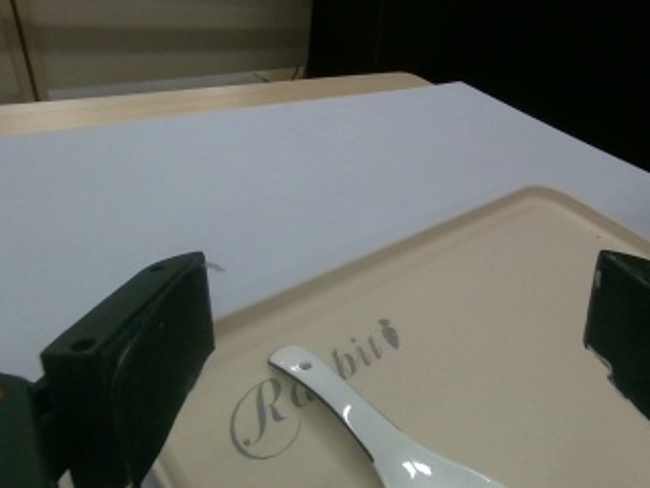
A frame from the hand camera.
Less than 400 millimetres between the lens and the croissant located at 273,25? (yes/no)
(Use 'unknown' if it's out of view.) unknown
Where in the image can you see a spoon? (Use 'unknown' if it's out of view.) 372,436
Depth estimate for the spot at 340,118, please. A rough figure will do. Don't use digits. Four hundred fifty-five millimetres.
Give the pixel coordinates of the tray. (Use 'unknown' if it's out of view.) 535,306
